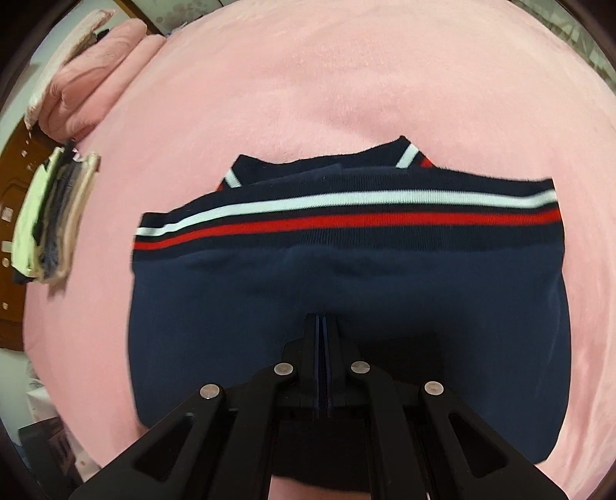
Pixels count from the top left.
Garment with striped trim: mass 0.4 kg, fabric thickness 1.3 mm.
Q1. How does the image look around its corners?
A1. The corners are darkened, as if seen through a wide-angle lens.

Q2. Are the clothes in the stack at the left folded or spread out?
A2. Folded

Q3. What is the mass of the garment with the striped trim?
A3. 0.4 kg

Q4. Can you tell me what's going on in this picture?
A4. A dark gripper reaches over a navy garment with white and red striped trim lying on a pink surface, with a stack of folded clothes off to the left.

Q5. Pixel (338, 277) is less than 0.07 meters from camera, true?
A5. no

